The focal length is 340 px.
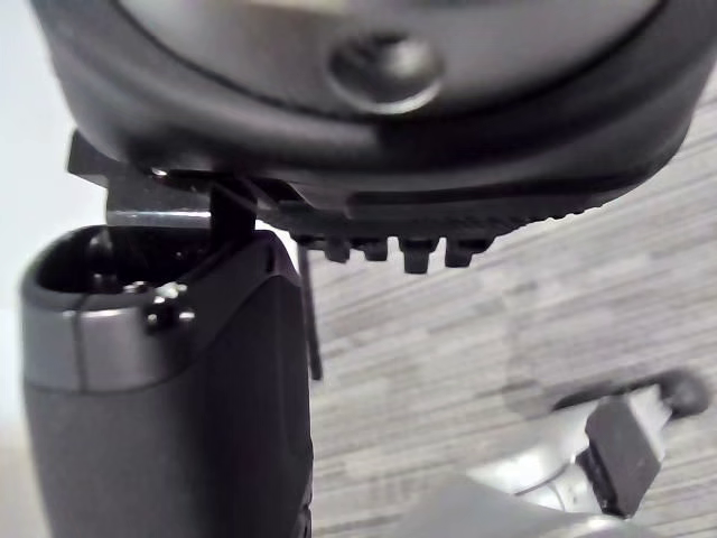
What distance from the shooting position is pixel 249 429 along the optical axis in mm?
63

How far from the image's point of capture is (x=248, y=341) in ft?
0.202

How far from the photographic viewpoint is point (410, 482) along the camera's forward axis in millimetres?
673

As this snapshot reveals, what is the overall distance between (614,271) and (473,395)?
1.069 feet

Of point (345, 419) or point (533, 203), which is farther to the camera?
point (345, 419)

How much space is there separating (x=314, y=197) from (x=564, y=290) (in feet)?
2.112

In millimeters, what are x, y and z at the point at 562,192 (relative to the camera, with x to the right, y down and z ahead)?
(36, -15, 62)

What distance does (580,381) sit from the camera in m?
0.576

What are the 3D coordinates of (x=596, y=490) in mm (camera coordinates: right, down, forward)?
(202, 190, 295)

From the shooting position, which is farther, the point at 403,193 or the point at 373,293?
the point at 373,293

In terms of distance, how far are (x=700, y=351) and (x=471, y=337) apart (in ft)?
1.130

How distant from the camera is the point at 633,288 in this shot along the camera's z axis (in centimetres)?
56.1

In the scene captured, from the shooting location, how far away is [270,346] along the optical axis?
68 millimetres

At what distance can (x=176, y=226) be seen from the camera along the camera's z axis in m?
0.055

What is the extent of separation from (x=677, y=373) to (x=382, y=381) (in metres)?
0.492

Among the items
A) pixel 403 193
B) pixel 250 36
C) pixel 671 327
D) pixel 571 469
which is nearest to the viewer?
pixel 250 36

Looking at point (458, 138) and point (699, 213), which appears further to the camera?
point (699, 213)

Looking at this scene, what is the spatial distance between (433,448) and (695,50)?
2.375 feet

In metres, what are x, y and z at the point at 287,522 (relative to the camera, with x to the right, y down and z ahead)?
(-0.019, 0.059, 0.080)

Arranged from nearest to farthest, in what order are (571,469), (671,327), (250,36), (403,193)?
(250,36), (403,193), (571,469), (671,327)

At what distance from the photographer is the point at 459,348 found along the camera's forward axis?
2.150ft

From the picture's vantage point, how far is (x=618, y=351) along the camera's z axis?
0.559 metres

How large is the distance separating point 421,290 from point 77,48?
26.30 inches
